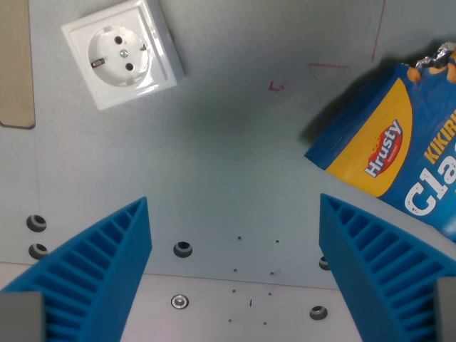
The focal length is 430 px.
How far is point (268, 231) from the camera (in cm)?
50.2
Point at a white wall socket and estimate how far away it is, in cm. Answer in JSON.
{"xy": [122, 48], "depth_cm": 36.3}
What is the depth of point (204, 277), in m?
0.529
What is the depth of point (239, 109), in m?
0.436
